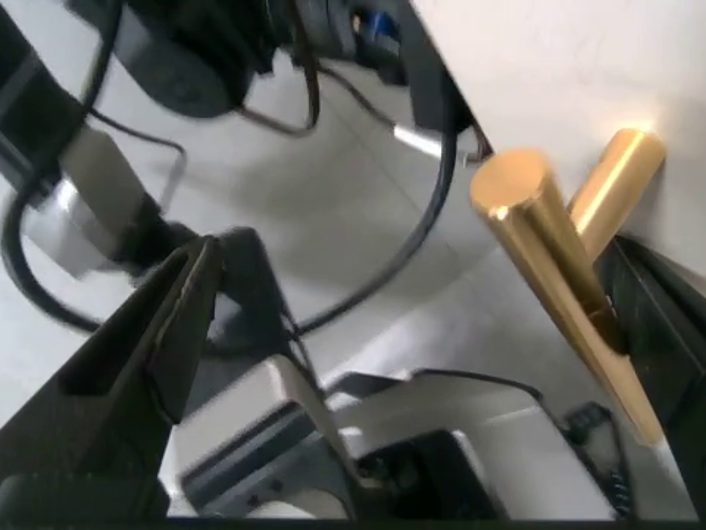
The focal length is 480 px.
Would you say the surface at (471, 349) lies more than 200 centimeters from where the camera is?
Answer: no
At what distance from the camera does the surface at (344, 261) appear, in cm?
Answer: It's roughly 82.3 centimeters from the lens.
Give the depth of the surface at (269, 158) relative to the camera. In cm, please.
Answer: 65.2 centimeters, roughly.
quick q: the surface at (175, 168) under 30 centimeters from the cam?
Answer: no
